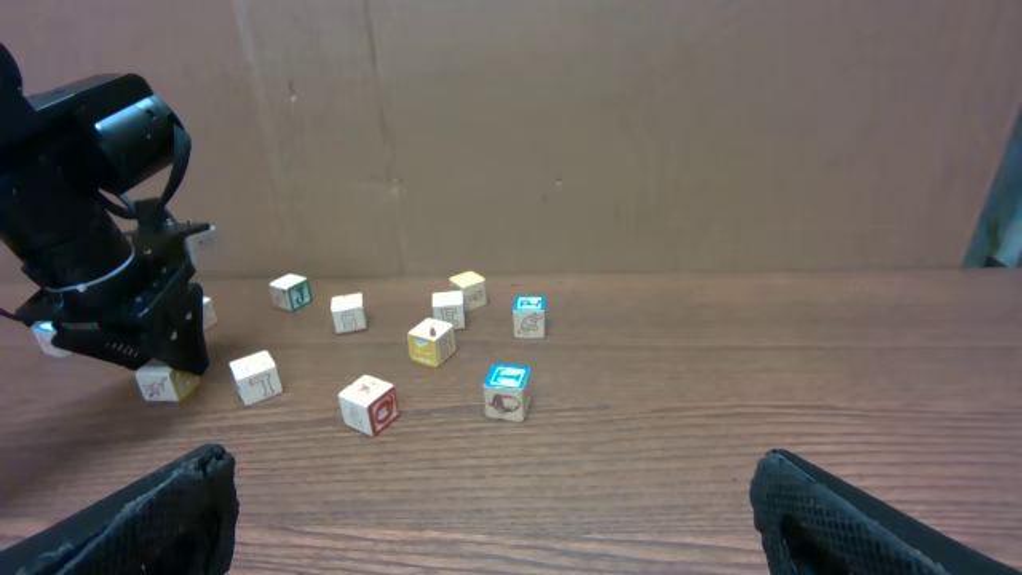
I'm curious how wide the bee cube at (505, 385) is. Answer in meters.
Around 0.033 m across.
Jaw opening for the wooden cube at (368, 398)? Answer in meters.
Best guess: 0.046 m.
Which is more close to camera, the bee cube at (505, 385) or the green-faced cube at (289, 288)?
Going with the bee cube.
